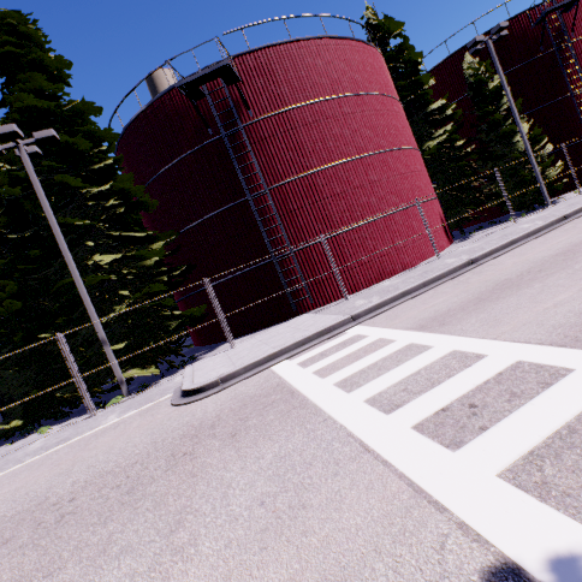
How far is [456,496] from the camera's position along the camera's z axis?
3.26m

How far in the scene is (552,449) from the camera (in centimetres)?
325

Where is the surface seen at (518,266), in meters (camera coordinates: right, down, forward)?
(6.45, -0.70, 10.28)

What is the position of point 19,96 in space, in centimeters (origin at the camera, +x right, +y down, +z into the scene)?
(-1084, -787, 1626)

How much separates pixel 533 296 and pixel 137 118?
64.5ft

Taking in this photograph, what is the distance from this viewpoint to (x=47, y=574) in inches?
202

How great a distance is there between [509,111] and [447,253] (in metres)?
12.2

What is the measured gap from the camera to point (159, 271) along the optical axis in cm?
1693

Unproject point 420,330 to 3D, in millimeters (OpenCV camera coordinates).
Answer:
(2889, 858, 8358)

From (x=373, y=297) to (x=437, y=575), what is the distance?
1278 cm

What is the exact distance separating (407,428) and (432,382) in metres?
1.16

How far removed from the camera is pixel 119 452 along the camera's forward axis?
8969 mm

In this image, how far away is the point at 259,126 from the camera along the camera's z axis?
58.0ft

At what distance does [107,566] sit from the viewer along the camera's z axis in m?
4.67

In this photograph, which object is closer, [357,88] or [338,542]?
[338,542]

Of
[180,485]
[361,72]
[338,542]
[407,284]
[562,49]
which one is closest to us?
[338,542]

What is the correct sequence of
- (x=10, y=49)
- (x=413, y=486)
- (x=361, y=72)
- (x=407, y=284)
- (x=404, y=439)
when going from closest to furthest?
(x=413, y=486) → (x=404, y=439) → (x=407, y=284) → (x=10, y=49) → (x=361, y=72)

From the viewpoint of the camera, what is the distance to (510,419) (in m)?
3.91

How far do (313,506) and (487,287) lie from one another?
7.58m

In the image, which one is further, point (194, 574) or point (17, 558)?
point (17, 558)

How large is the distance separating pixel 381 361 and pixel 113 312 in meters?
12.1

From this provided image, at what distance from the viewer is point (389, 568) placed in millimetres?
2895
